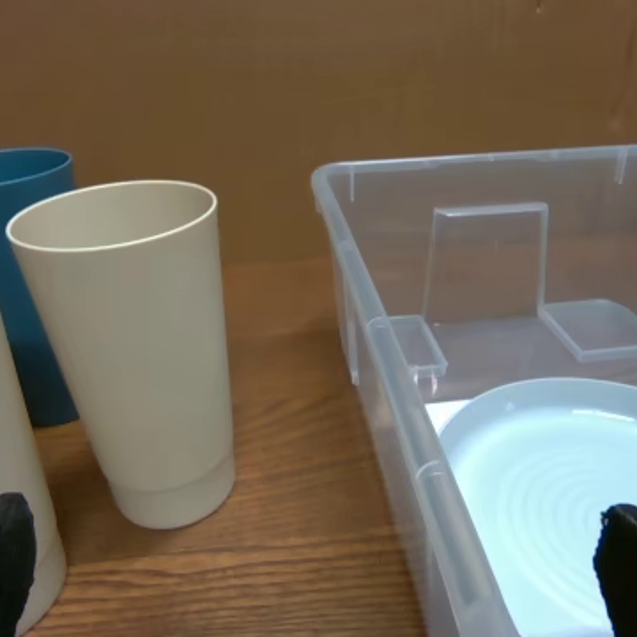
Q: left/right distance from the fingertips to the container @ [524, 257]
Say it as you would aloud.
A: One hundred sixty-four millimetres to the right.
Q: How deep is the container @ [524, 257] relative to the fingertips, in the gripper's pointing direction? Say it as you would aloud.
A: Three hundred sixty-nine millimetres.
